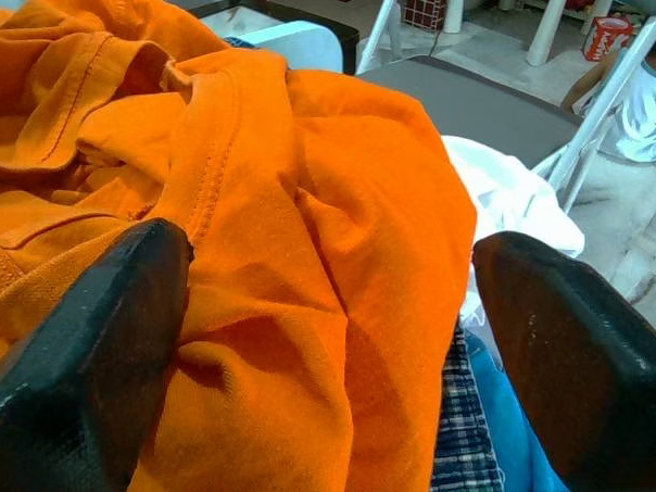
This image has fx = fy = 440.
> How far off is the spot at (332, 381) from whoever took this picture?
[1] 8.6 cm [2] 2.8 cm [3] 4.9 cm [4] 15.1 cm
[1]
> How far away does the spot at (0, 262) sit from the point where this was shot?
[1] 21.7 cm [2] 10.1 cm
[2]
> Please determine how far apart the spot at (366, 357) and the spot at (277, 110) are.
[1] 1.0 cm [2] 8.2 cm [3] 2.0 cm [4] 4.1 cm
[2]
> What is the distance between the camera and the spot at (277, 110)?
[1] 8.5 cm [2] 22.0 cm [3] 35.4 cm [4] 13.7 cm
[4]
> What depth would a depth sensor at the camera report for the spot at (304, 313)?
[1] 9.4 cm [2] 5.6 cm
[1]
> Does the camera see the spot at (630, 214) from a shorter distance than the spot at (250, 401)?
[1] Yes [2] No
[2]
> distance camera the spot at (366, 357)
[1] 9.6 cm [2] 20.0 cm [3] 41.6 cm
[1]
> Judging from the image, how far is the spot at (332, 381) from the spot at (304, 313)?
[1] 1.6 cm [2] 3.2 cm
[1]
